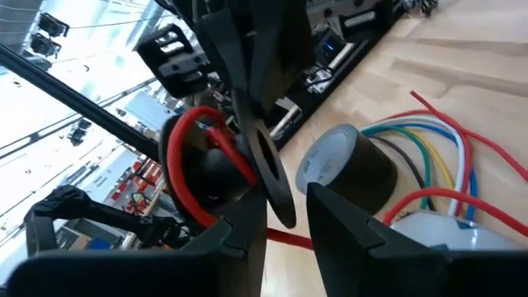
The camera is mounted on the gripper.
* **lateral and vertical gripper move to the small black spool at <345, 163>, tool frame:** right: 8 cm, down: 6 cm
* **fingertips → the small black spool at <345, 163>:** 20 cm
